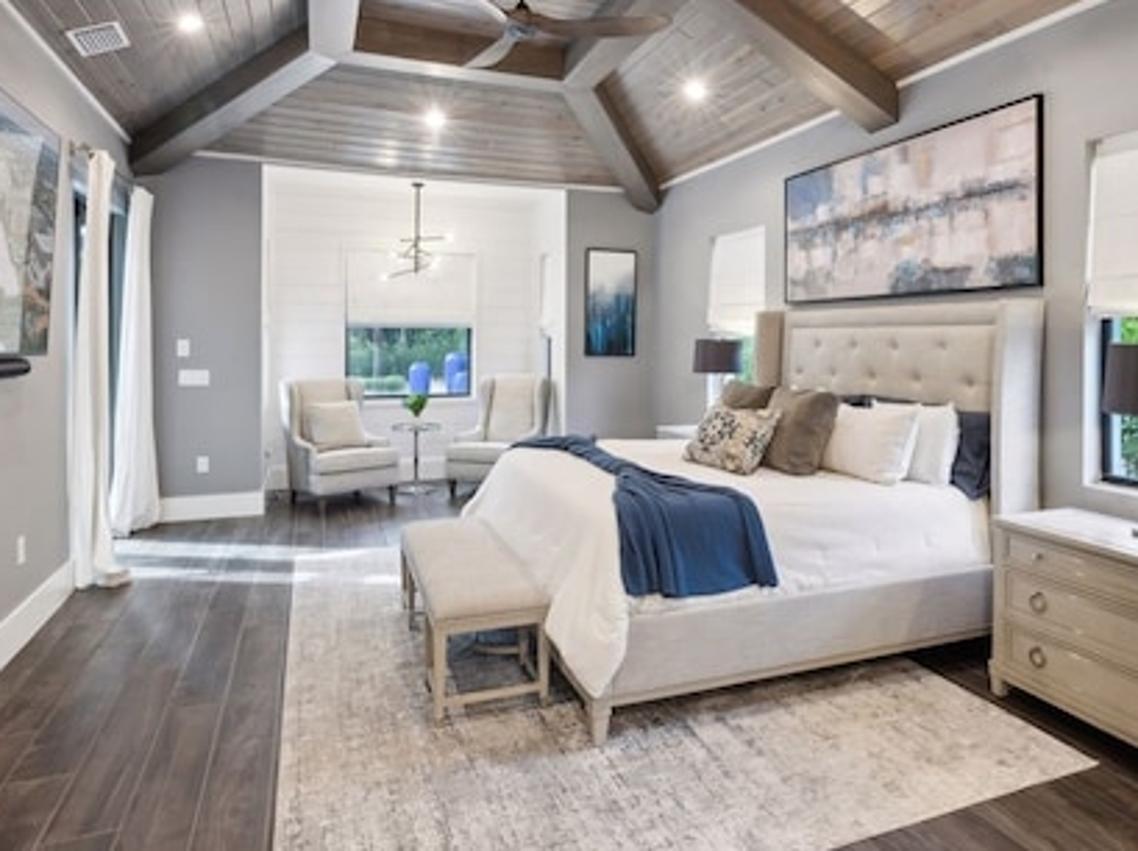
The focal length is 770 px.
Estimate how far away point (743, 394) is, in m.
4.641
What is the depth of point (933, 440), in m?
3.664
